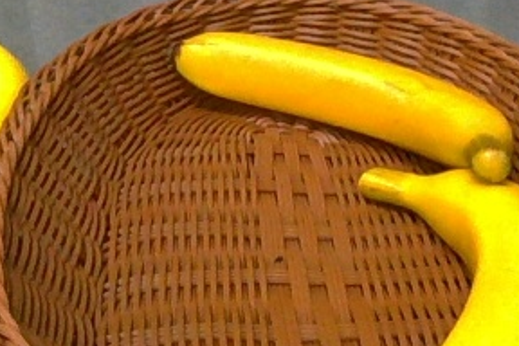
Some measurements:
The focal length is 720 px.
Q1. In the real world, how wide is the straighter banana at 339,91?
A1. Around 4.0 cm.

Q2. Point to the curved banana, then give the depth in cm.
A2. 494,343, 22.8 cm

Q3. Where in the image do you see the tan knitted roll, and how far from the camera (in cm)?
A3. Not in this picture.

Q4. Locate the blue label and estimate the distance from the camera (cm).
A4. Not in this picture.

